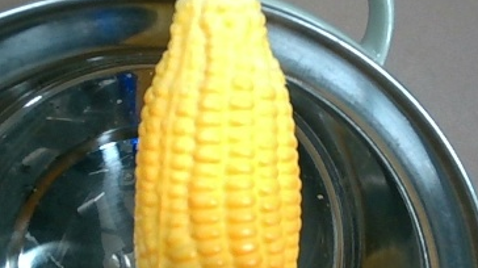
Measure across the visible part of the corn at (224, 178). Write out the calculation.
True size ≈ 4.2 cm
Edges: (137, 178), (298, 178)
Size in pixels = 298 - 137 = 161 px
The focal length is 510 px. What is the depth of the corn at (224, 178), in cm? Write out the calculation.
Distance from the camera = focal length · true size / size in pixels = 510 · 4.2 / 161 = 13.3 cm
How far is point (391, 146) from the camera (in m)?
0.173
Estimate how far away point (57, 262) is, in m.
0.249
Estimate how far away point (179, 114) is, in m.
0.127
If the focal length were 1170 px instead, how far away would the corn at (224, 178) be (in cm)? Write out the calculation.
Distance from the camera = focal length · true size / size in pixels = 1170 · 4.2 / 161 = 30.5 cm
